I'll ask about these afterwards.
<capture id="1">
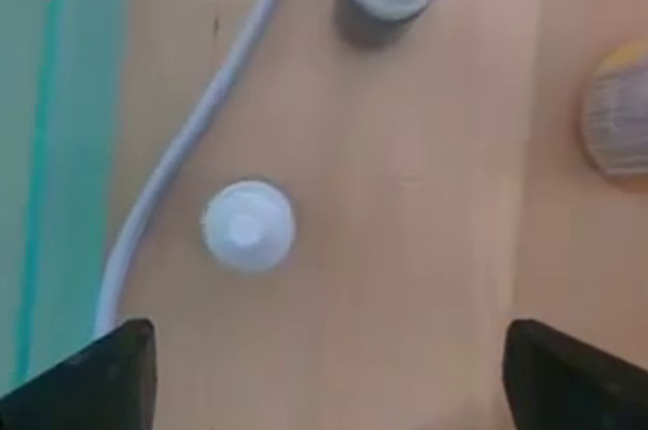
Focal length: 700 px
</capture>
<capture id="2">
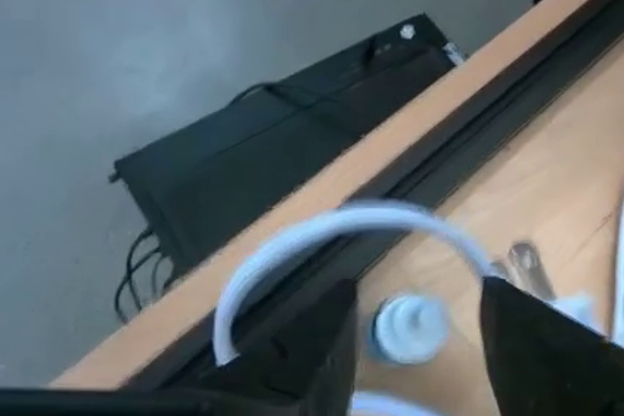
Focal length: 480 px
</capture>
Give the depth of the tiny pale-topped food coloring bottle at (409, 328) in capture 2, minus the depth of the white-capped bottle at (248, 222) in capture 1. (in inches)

1.1 inches

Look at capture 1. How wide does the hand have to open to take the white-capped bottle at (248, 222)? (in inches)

0.7 inches

